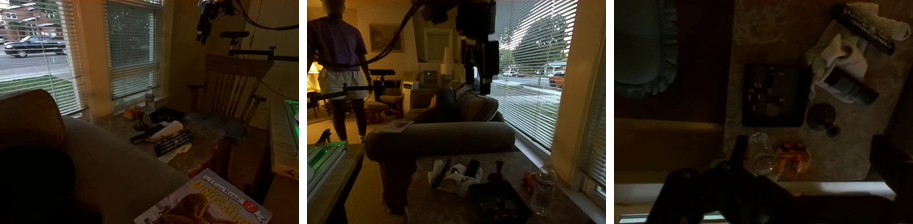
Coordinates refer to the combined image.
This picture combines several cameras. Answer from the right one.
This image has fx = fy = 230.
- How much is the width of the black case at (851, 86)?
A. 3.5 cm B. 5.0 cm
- B. 5.0 cm
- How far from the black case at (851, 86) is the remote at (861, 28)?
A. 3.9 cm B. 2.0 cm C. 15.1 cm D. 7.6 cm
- C. 15.1 cm
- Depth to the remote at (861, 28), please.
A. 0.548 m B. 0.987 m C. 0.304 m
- A. 0.548 m
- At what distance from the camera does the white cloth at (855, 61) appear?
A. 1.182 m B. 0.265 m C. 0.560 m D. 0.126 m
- C. 0.560 m
